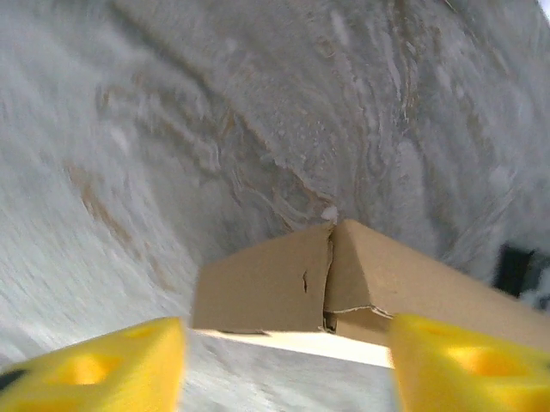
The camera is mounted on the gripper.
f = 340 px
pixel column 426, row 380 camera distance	7.0 centimeters
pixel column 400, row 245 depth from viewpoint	18.2 centimeters
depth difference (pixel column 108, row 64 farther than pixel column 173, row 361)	15.0 centimeters
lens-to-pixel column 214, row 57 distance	26.9 centimeters
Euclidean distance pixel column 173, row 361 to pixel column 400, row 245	13.5 centimeters
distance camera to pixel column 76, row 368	7.0 centimeters
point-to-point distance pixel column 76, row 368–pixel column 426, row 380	7.3 centimeters
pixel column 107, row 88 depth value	23.7 centimeters
